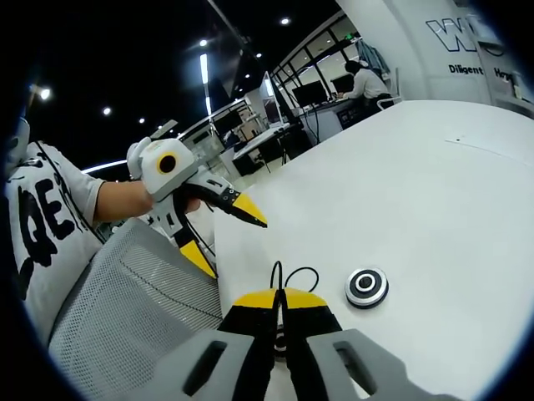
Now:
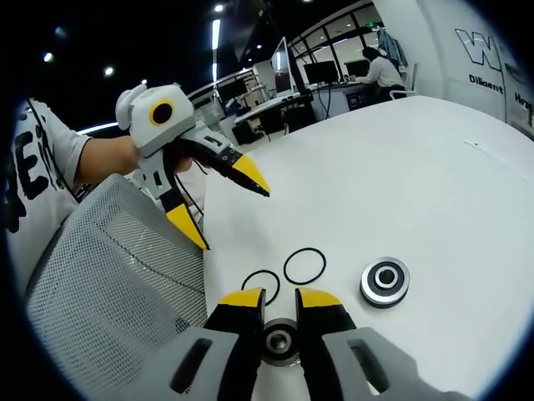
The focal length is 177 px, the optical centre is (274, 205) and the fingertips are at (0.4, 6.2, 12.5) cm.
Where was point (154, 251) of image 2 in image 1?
[173, 282]
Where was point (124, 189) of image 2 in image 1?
[142, 230]
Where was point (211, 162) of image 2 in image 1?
[215, 202]
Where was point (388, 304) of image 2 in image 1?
[369, 305]
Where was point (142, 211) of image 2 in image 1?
[159, 249]
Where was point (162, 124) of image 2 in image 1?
[168, 173]
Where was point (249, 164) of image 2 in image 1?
[247, 201]
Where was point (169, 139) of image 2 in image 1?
[177, 185]
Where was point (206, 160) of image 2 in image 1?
[211, 201]
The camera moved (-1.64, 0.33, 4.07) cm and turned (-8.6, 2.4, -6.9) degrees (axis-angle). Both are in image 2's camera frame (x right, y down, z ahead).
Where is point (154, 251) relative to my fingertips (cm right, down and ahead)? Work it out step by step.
Same point in image 1: (173, 282)
Lens distortion: too large to triangulate
Depth by eye: about 20.0 cm
Right of the camera: about -16.9 cm
Down from the camera: about 6.5 cm
Offset = (right, down, depth) - fingertips = (-16.9, 6.5, 20.0) - (0.4, 6.2, 12.5) = (-17.3, 0.3, 7.5) cm
Is that point where the fingertips would close? no
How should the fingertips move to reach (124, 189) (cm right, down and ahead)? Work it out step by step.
Same point in image 1: (142, 230)
Lens distortion: too large to triangulate
Depth by eye: about 19.8 cm
Right of the camera: about -23.1 cm
Down from the camera: about -2.5 cm
Offset = (right, down, depth) - fingertips = (-23.1, -2.5, 19.8) - (0.4, 6.2, 12.5) = (-23.5, -8.7, 7.3) cm
Is that point where the fingertips would close? no
